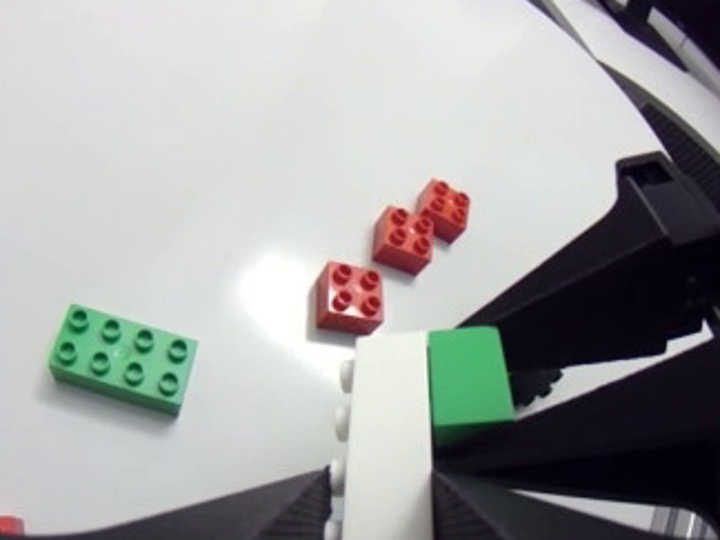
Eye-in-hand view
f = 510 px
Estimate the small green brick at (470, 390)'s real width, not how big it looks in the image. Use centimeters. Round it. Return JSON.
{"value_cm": 2}
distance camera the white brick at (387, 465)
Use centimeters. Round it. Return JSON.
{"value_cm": 12}
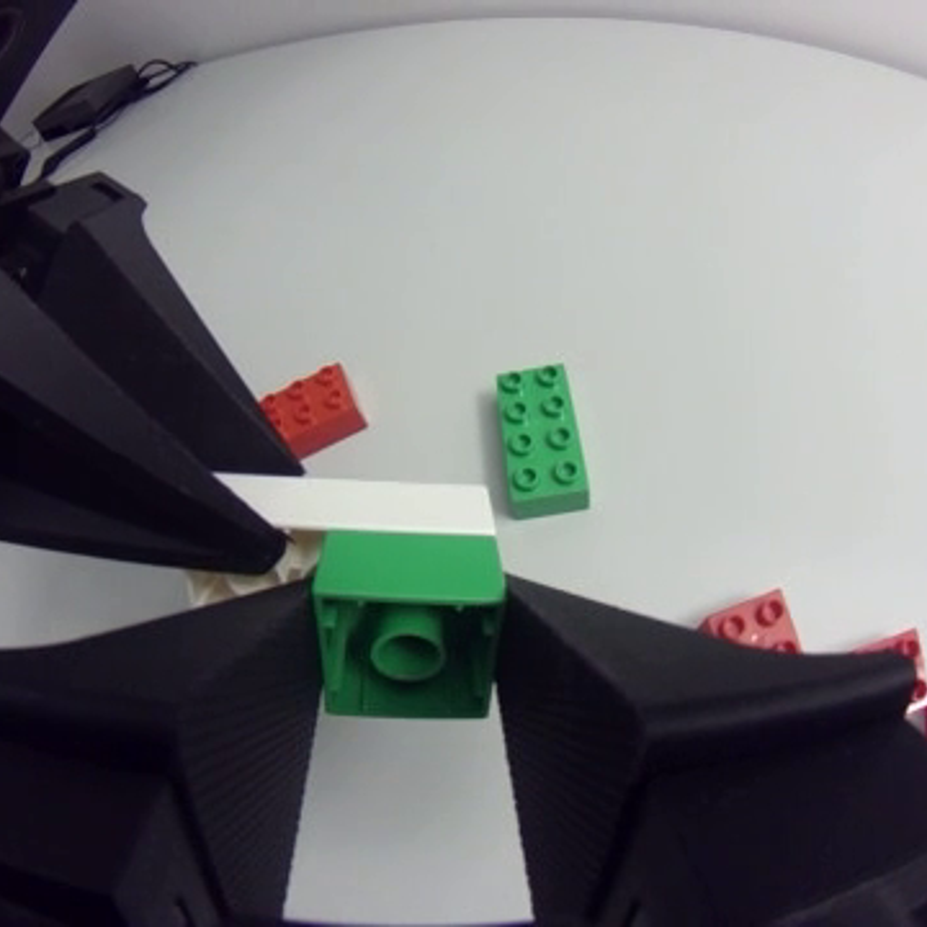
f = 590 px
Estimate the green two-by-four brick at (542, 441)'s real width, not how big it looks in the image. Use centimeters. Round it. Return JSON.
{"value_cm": 3}
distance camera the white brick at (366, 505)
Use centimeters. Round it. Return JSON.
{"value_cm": 12}
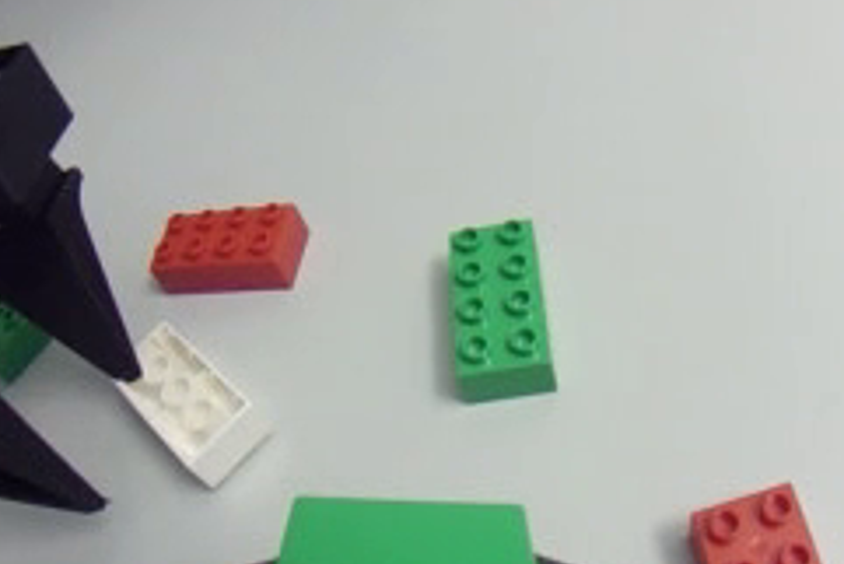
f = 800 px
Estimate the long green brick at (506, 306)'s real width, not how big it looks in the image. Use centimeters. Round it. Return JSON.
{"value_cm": 3}
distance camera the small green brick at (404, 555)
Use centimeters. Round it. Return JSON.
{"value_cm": 10}
